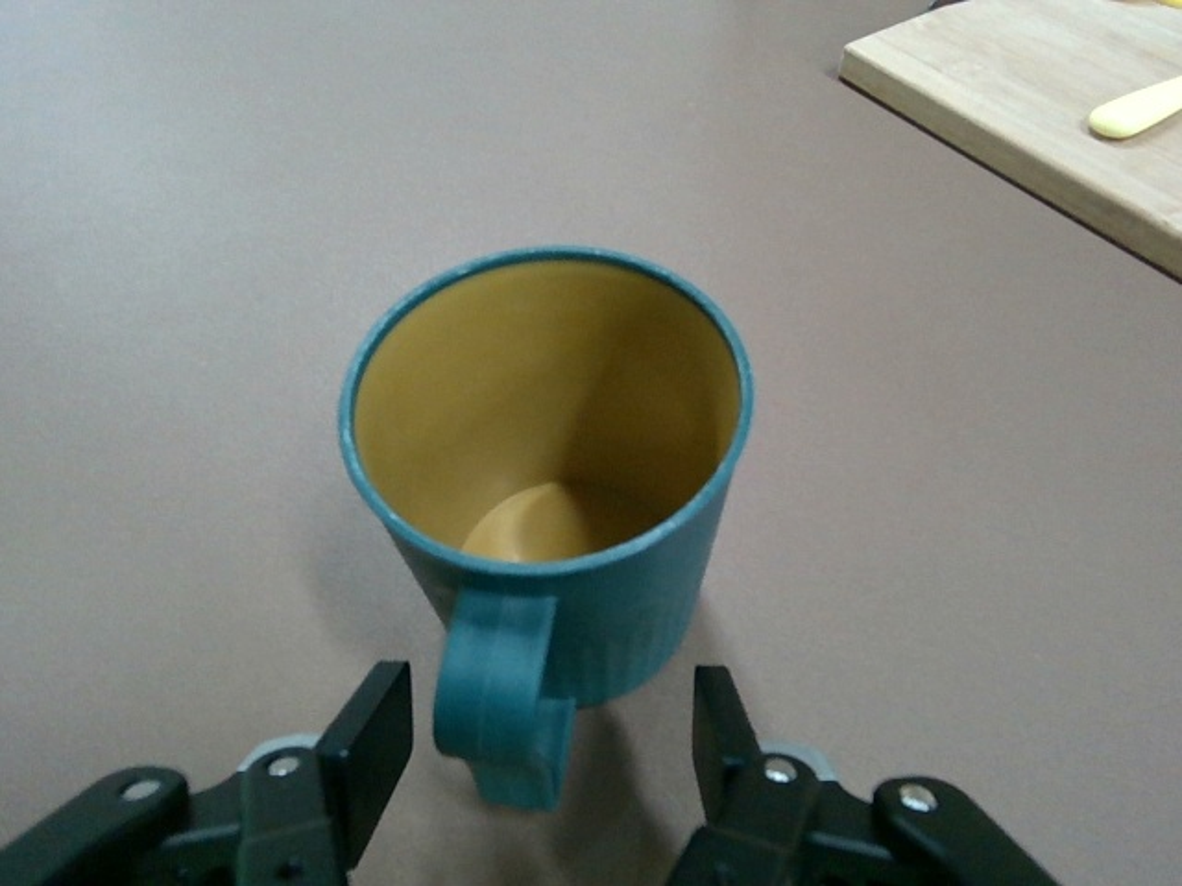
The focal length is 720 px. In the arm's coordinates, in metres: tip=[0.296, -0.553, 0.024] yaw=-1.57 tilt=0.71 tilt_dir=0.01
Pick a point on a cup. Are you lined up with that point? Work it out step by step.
Cup: at (547, 405)
Going straight down, the gripper lands at: (551, 721)
Error right in the picture ≈ -0.002 m
Error up in the picture ≈ 0.085 m
Picture right, in the arm's axes = (cos(yaw), sin(yaw)) = (cos(-1.57), sin(-1.57)) = (0.001, -1.000)
Picture up, in the arm's axes = (-sin(yaw), cos(yaw)) = (1.000, 0.001)
Move = error right × picture right + error up × picture up = -0.002 × (0.001, -1.000) + 0.085 × (1.000, 0.001) = (0.085, 0.002) m
Target = tip + move = (0.296, -0.553) + (0.085, 0.002) = (0.381, -0.551) m
Length of the move = √(0.085² + 0.002²) = 0.085 m
Lined up (within 0.02 m)? 0.085 ≥ 0.02, so no
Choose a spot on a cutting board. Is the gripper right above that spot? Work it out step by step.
Cutting board: at (1003, 78)
Going straight down, the gripper lands at: (551, 721)
Error right in the picture ≈ 0.221 m
Error up in the picture ≈ 0.316 m
Picture right, in the arm's axes = (cos(yaw), sin(yaw)) = (cos(-1.57), sin(-1.57)) = (0.001, -1.000)
Picture up, in the arm's axes = (-sin(yaw), cos(yaw)) = (1.000, 0.001)
Move = error right × picture right + error up × picture up = 0.221 × (0.001, -1.000) + 0.316 × (1.000, 0.001) = (0.316, -0.221) m
Target = tip + move = (0.296, -0.553) + (0.316, -0.221) = (0.612, -0.774) m
Length of the move = √(0.316² + (-0.221)²) = 0.386 m
Lined up (within 0.02 m)? 0.386 ≥ 0.02, so no
